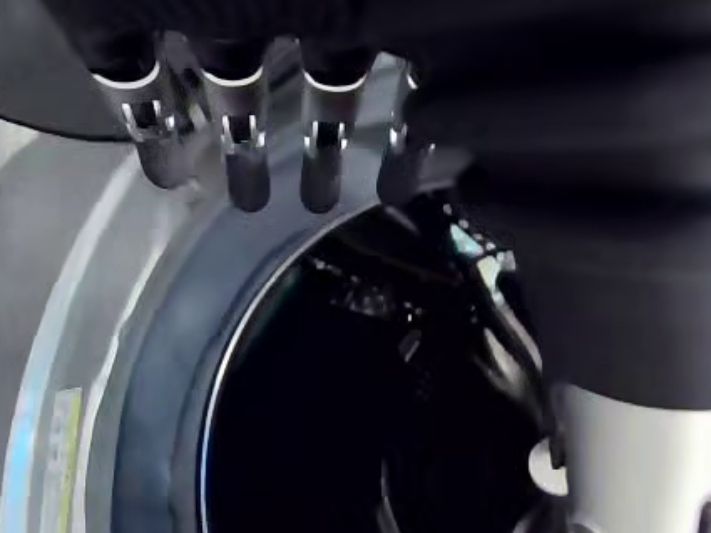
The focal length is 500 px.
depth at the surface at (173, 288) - 27.6 cm
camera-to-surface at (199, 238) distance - 26.8 cm
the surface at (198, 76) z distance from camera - 20.0 cm
